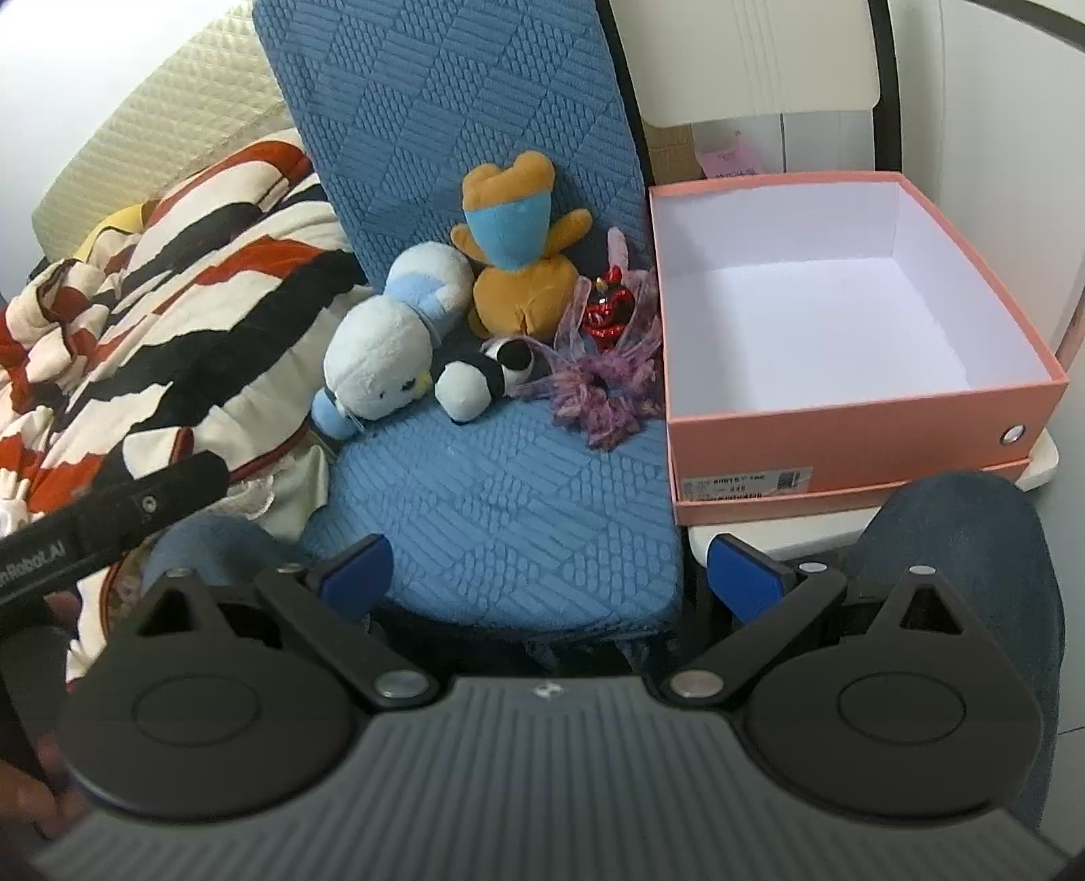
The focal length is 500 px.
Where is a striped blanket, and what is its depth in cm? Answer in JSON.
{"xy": [186, 337], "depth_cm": 48.5}
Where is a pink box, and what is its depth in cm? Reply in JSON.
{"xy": [845, 353], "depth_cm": 41.4}
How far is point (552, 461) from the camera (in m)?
0.44
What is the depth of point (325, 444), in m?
0.52
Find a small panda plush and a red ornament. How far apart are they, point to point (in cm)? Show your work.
Small panda plush: at (468, 383), depth ≈ 47.2 cm
Red ornament: at (608, 310), depth ≈ 44.6 cm
Offset across the image ≈ 14.7 cm
Depth offset = 47.2 - 44.6 = 2.6 cm
Total distance = sqrt(offset across the image^2 + depth offset^2) = sqrt(14.7^2 + 2.6^2) = 14.9 cm
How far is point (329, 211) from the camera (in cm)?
64.1
